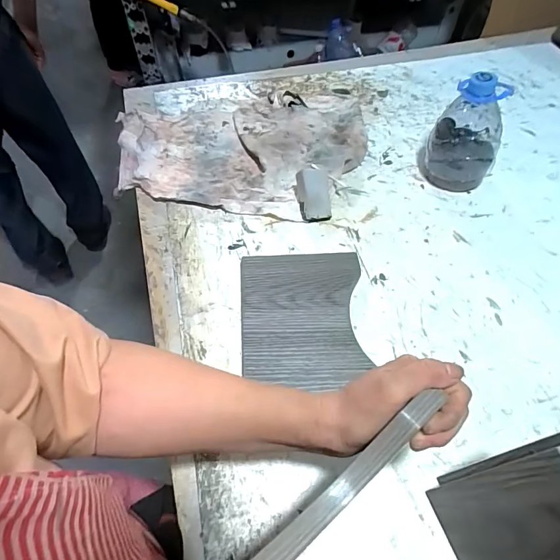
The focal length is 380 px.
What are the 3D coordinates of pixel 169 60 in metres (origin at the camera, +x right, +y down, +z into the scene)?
(-0.457, -0.911, 1.599)

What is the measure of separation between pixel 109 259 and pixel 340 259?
1563 millimetres

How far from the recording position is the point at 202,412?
27.8cm

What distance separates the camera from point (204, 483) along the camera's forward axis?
0.354 meters

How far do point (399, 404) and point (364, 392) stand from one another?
24mm

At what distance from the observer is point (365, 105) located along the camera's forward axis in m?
0.697

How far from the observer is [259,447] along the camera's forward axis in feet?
0.966

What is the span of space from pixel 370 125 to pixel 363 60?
0.224 metres

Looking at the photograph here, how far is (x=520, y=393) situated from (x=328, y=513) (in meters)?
0.283

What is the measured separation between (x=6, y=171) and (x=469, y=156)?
4.746ft

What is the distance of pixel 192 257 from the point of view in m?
0.498

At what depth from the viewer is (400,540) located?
1.099 feet

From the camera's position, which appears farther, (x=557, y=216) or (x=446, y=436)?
(x=557, y=216)

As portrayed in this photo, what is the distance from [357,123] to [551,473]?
1.759ft

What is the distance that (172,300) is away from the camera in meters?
0.467

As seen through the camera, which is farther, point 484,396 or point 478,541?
point 484,396

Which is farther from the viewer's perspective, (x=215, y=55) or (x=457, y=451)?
(x=215, y=55)

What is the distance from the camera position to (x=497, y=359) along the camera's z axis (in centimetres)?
43.0

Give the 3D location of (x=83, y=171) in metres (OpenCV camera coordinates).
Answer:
(-0.724, -0.400, 1.416)

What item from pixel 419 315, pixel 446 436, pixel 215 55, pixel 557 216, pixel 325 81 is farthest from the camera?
pixel 215 55

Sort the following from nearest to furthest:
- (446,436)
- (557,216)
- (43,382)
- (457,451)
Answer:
(43,382), (446,436), (457,451), (557,216)

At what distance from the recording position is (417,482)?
0.359 metres

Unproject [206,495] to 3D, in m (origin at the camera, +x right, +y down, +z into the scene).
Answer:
(-0.067, 0.196, 0.349)
